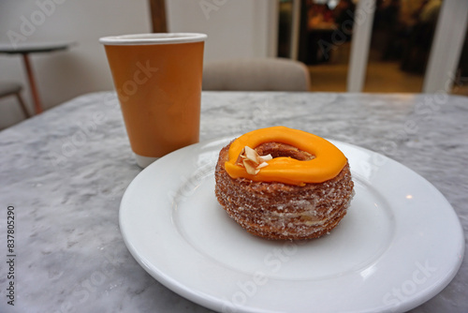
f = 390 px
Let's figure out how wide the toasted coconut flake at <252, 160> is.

1.5 centimetres

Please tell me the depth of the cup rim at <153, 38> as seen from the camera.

30.8 centimetres

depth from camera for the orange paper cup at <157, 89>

30.8 centimetres

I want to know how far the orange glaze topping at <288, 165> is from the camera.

23.9 centimetres

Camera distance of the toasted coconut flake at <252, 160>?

24.3 centimetres

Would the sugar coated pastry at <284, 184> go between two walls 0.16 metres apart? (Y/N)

Y

